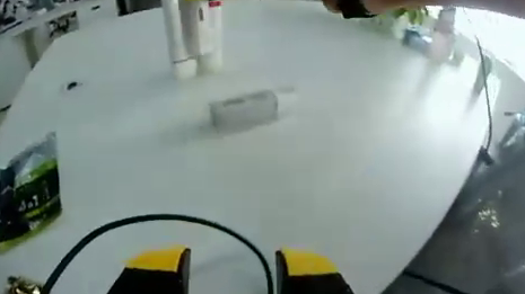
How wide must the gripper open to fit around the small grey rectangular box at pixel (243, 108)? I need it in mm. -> 41
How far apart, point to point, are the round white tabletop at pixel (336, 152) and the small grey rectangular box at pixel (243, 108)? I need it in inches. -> 4.8
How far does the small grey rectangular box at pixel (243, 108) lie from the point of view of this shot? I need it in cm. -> 28.1
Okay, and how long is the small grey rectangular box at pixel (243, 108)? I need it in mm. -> 85
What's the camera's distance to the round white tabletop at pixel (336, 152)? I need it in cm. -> 26.3
